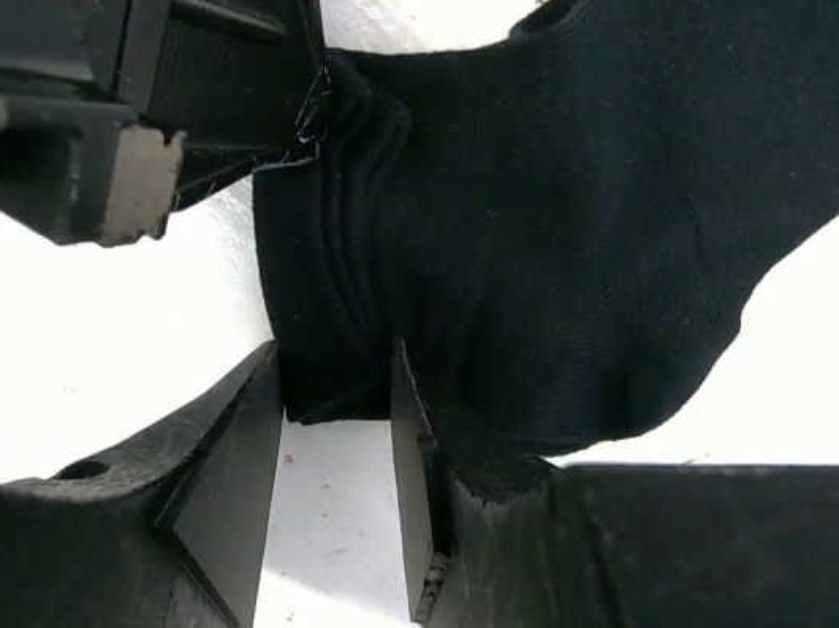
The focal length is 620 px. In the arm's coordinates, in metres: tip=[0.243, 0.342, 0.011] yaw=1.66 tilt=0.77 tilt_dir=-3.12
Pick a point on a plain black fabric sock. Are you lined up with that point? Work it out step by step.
Plain black fabric sock: pixel (558, 206)
Spot straight below the gripper: (335, 360)
Offset right in the image ≈ 0.051 m
Offset up in the image ≈ 0.036 m
Image right, in the arm's axes = (cos(yaw), sin(yaw)) = (cos(1.66), sin(1.66)) = (-0.089, 0.996)
Image up, in the arm's axes = (-sin(yaw), cos(yaw)) = (-0.996, -0.089)
Move = offset right × image right + offset up × image up = 0.051 × (-0.089, 0.996) + 0.036 × (-0.996, -0.089) = (-0.040, 0.048) m
New position = tip + move = (0.243, 0.342) + (-0.040, 0.048) = (0.203, 0.390) m
Length of the move = √((-0.040)² + 0.048²) = 0.062 m
Lined up (within 0.02 m)? 0.062 ≥ 0.02, so no
